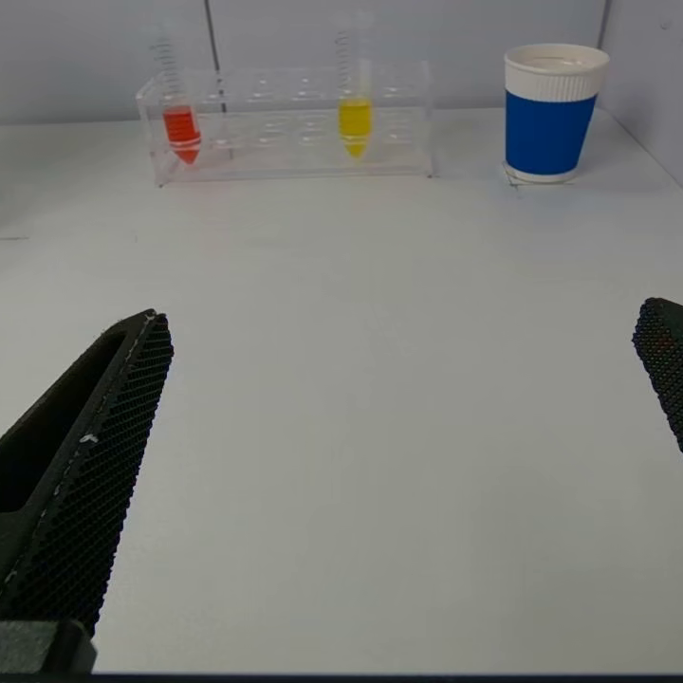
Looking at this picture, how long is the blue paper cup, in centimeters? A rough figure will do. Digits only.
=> 11
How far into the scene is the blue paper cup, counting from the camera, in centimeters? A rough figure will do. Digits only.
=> 44
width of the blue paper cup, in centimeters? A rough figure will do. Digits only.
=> 6
